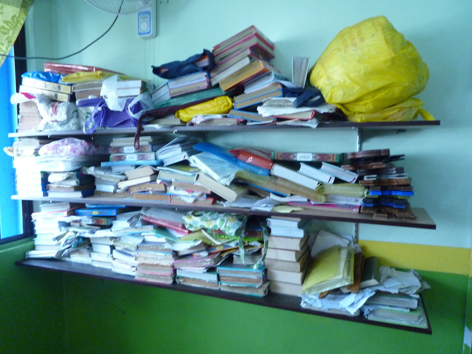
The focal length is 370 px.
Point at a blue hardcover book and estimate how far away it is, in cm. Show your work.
Pixel: (230, 157)
Edge pixels: (195, 144), (269, 174)
Apparent size = √((269 − 195)² + (174 − 144)²) = 80 px
Physical size ≈ 35.8 cm
Distance = focal length × physical size ÷ apparent size = 370 × 35.8 ÷ 80 = 165.6 cm
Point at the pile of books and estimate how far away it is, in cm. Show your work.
Pixel: (287, 254)
Edge pixels: (285, 294), (289, 217)
Apparent size = √((289 − 285)² + (294 − 217)²) = 77 px
Physical size ≈ 31.3 cm
Distance = focal length × physical size ÷ apparent size = 370 × 31.3 ÷ 77 = 150.4 cm
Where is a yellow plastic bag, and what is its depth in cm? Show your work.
Pixel: (369, 68)
Edge pixels: (309, 77), (422, 60)
Apparent size = √((422 − 309)² + (77 − 60)²) = 114 px
Physical size ≈ 40.1 cm
Distance = focal length × physical size ÷ apparent size = 370 × 40.1 ÷ 114 = 130.1 cm
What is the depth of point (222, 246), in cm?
158.7
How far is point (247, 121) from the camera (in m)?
1.52
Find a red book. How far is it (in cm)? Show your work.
Pixel: (72, 68)
Edge pixels: (44, 67), (120, 73)
Apparent size = √((120 − 44)² + (73 − 67)²) = 76 px
Physical size ≈ 37.2 cm
Distance = focal length × physical size ÷ apparent size = 370 × 37.2 ÷ 76 = 181.1 cm
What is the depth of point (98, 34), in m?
2.02
